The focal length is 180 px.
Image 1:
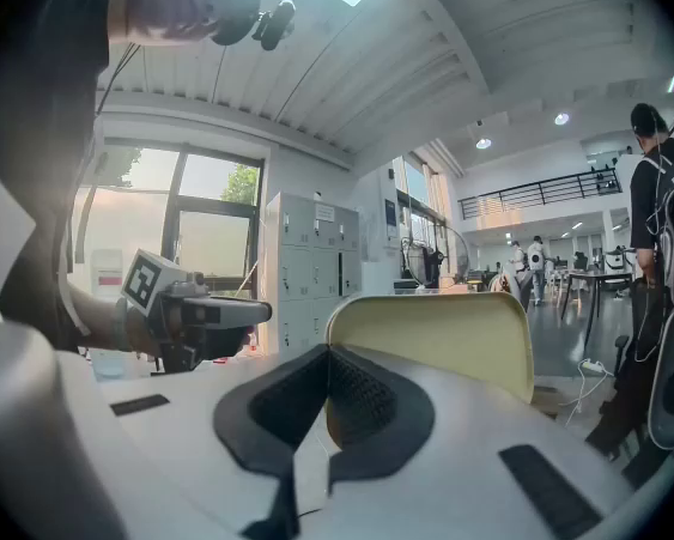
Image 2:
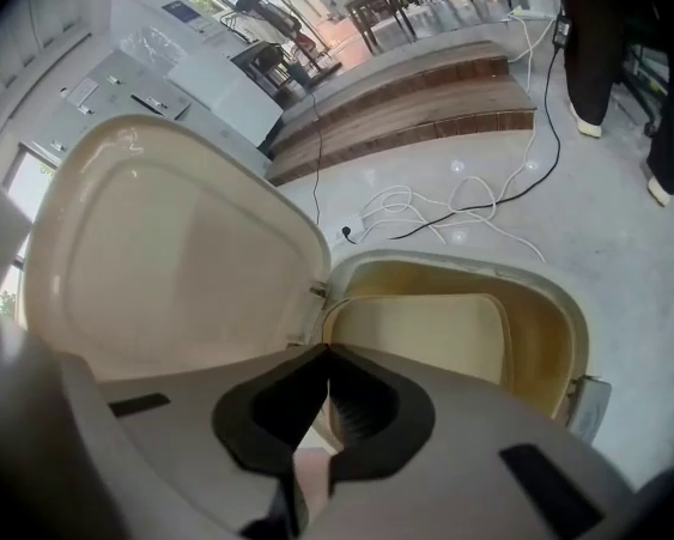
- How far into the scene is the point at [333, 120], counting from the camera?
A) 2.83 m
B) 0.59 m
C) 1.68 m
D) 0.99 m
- D)
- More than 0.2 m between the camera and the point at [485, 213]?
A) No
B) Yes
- B)
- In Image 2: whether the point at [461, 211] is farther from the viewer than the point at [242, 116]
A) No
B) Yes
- A)
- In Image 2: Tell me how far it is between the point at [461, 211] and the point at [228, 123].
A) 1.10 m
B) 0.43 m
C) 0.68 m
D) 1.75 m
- D)
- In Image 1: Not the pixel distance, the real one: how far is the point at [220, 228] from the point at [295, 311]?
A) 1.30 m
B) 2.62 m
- A)
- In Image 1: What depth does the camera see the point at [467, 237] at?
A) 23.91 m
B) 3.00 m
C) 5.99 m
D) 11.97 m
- C)
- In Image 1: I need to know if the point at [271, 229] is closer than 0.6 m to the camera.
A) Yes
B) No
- B)
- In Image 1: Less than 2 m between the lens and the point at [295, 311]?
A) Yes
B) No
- A)
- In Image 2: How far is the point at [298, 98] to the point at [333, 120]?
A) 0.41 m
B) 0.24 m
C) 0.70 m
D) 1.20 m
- C)
